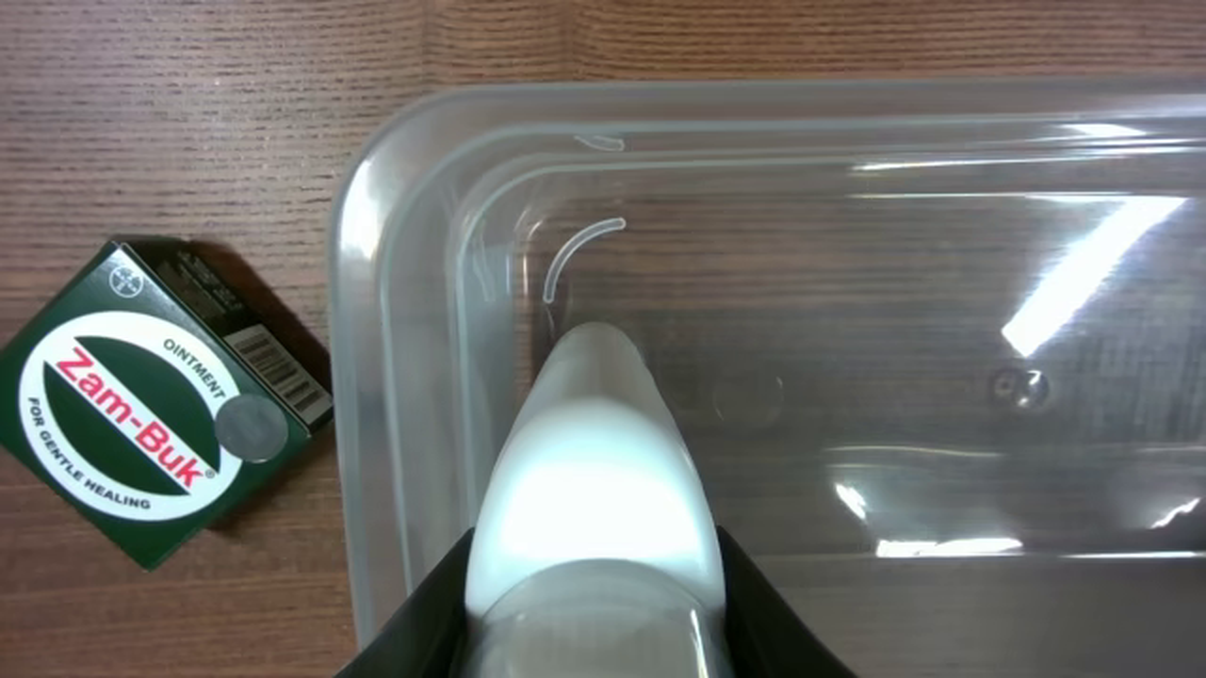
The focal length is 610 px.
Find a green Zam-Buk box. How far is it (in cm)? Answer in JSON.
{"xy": [161, 400], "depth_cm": 15.2}
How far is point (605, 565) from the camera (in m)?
0.073
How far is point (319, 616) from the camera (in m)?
0.193
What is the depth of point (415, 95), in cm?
16.3
